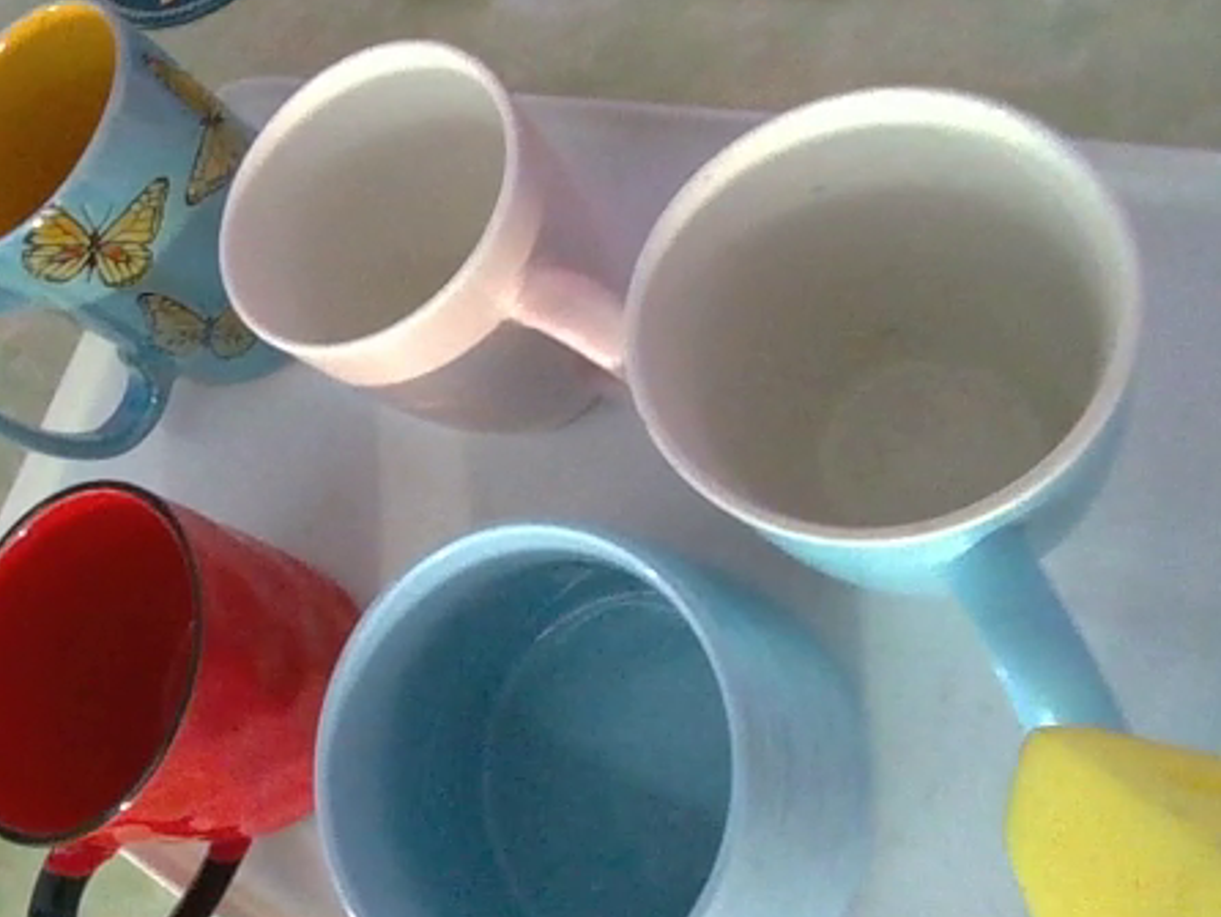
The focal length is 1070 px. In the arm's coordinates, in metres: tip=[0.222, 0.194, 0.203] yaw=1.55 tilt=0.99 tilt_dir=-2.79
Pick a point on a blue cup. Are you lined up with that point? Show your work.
Blue cup: at (573, 767)
Spot straight below the gripper: (834, 842)
Error right in the picture ~ -0.070 m
Error up in the picture ~ 0.022 m
Picture right, in the arm's axes = (cos(yaw), sin(yaw)) = (cos(1.55), sin(1.55)) = (0.021, 1.000)
Picture up, in the arm's axes = (-sin(yaw), cos(yaw)) = (-1.000, 0.021)
Move = error right * picture right + error up * picture up = -0.070 * (0.021, 1.000) + 0.022 * (-1.000, 0.021) = (-0.023, -0.070) m
Goal = tip + move = (0.222, 0.194) + (-0.023, -0.070) = (0.199, 0.124) m
Distance to move = sqrt((-0.023)**2 + (-0.070)**2) = 0.074 m
Lined up (within 0.02 m)? 0.074 >= 0.02, so no
